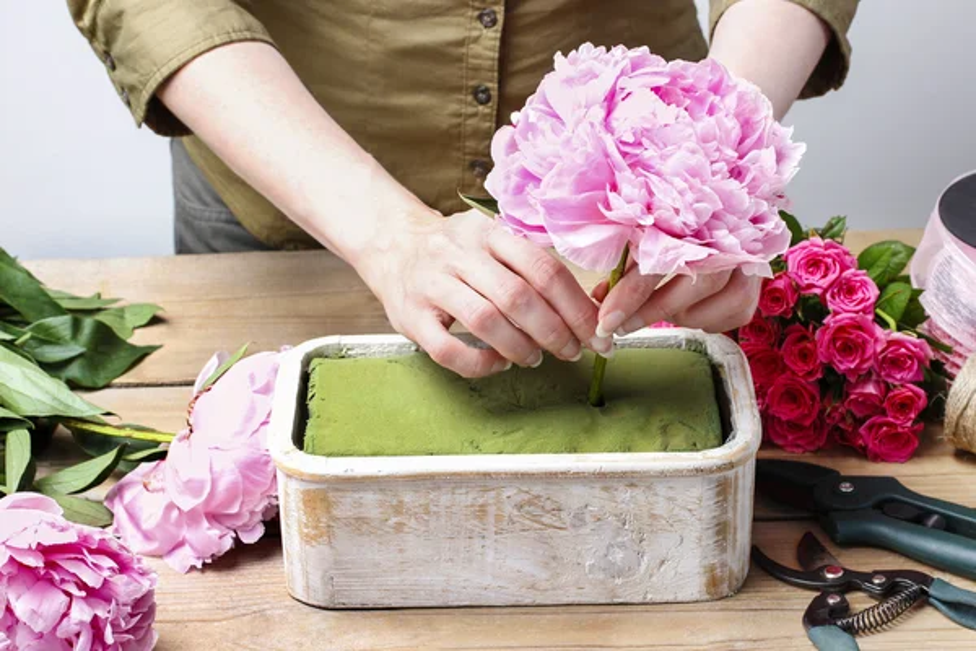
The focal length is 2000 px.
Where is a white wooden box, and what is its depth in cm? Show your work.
Location: (514, 510)
Edge pixels: (285, 515), (749, 505)
Size in the image = √((749 − 285)² + (515 − 505)²) = 464 px
Real size ≈ 24.2 cm
Depth = focal length × real size / size in the image = 2000 × 24.2 / 464 = 104.3 cm
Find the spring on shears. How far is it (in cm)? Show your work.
Location: (882, 612)
Edge pixels: (845, 630), (924, 591)
Size in the image = √((924 − 845)² + (630 − 591)²) = 88 px
Real size ≈ 4.6 cm
Depth = focal length × real size / size in the image = 2000 × 4.6 / 88 = 104.5 cm
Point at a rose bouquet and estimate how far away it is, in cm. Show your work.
Location: (843, 347)
Edge pixels: (788, 214), (869, 458)
Size in the image = √((869 − 788)² + (458 − 214)²) = 257 px
Real size ≈ 15.0 cm
Depth = focal length × real size / size in the image = 2000 × 15.0 / 257 = 116.7 cm
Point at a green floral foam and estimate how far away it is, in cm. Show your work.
Location: (513, 407)
Edge pixels: (311, 410), (714, 404)
Size in the image = √((714 − 311)² + (410 − 404)²) = 403 px
Real size ≈ 21.5 cm
Depth = focal length × real size / size in the image = 2000 × 21.5 / 403 = 106.7 cm
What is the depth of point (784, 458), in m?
1.17
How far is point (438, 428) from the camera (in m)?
1.05
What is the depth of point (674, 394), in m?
1.07
